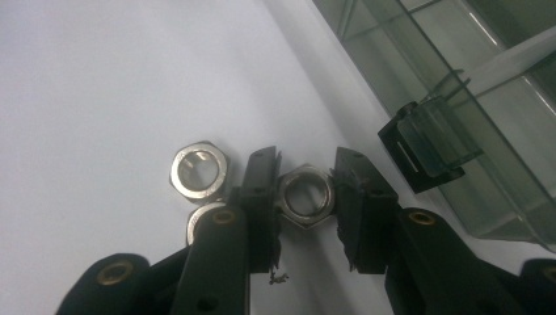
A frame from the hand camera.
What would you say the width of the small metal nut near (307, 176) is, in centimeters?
1.7 cm.

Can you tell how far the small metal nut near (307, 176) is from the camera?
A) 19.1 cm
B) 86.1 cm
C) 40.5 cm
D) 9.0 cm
D

